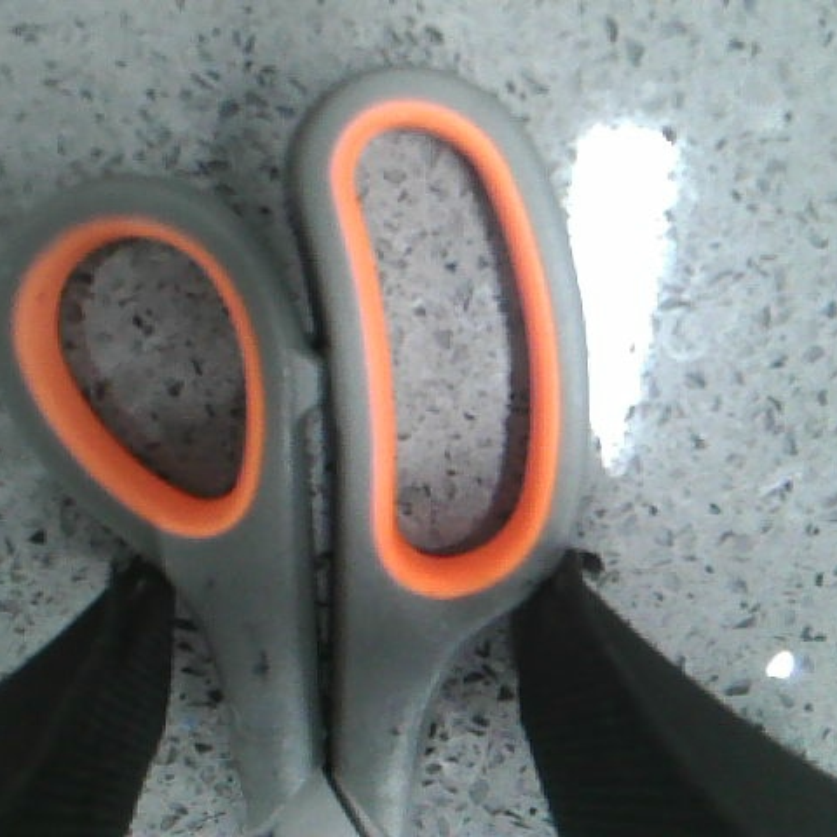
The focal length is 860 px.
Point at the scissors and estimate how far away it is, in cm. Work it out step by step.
Location: (323, 776)
Endpoints: (140, 550), (584, 375)
Size in the image = sqrt((584 - 140)^2 + (550 - 375)^2) = 477 px
True size: about 6.3 cm
Depth = focal length * true size / size in the image = 860 * 6.3 / 477 = 11.4 cm
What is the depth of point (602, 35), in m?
0.112
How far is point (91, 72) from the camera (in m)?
0.115
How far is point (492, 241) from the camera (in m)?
0.116
